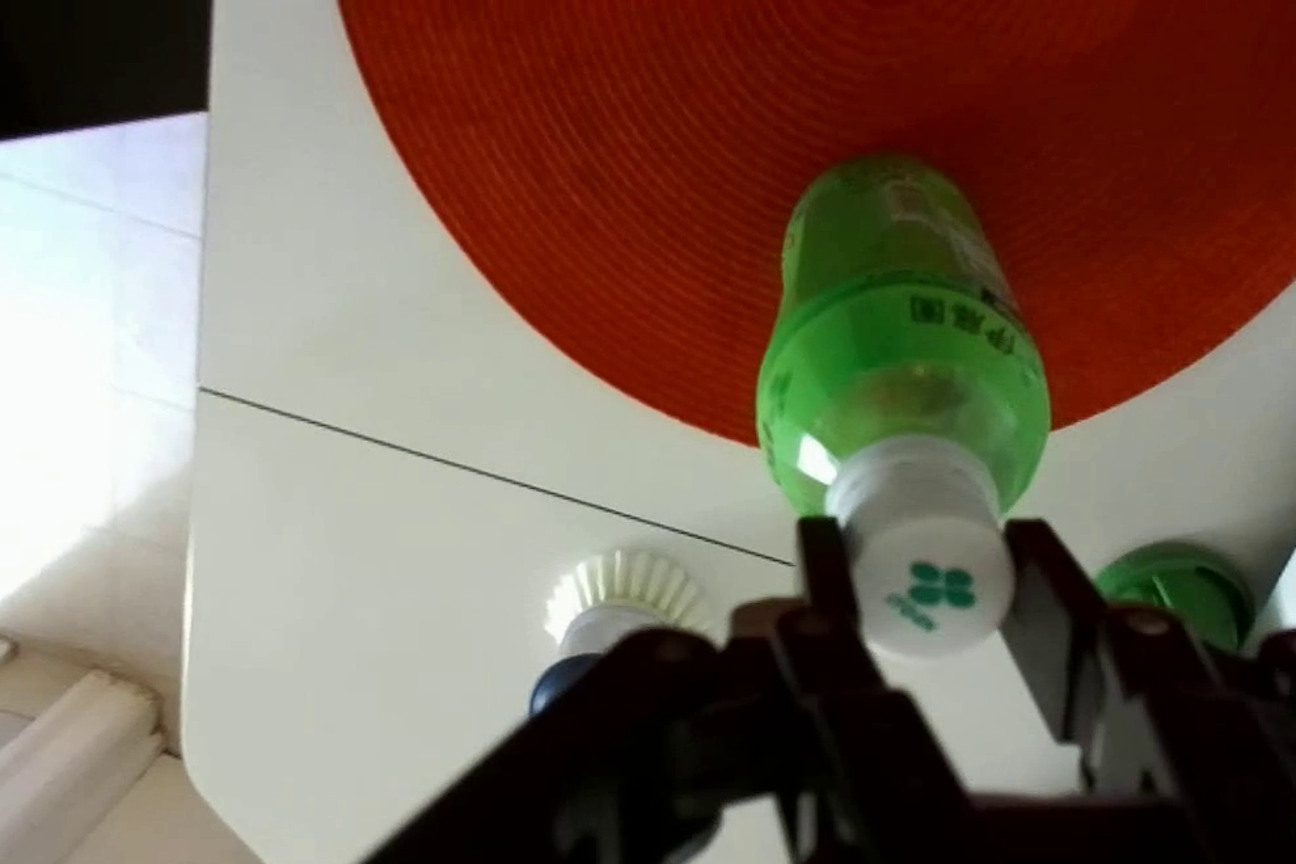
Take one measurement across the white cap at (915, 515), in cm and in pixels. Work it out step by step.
Physical size ≈ 4.1 cm
Edge pixels: (892, 439), (958, 650)
Size in pixels = √((958 - 892)² + (650 - 439)²) = 221 px
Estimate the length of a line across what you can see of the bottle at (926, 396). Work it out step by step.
Physical size ≈ 6.3 cm
Edge pixels: (768, 464), (1034, 350)
Size in pixels = √((1034 - 768)² + (464 - 350)²) = 289 px
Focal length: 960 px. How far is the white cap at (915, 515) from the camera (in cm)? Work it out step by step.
Distance from the camera = focal length · physical size / size in pixels = 960 · 4.1 / 221 = 17.8 cm
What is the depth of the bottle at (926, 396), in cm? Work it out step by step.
Distance from the camera = focal length · physical size / size in pixels = 960 · 6.3 / 289 = 20.9 cm
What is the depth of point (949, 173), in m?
0.34
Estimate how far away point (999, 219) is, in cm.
34.3
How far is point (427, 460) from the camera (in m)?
0.40
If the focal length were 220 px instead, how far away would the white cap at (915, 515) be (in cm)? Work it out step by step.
Distance from the camera = focal length · physical size / size in pixels = 220 · 4.1 / 221 = 4.1 cm
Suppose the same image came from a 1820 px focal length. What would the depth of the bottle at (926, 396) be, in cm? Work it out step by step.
Distance from the camera = focal length · physical size / size in pixels = 1820 · 6.3 / 289 = 39.7 cm
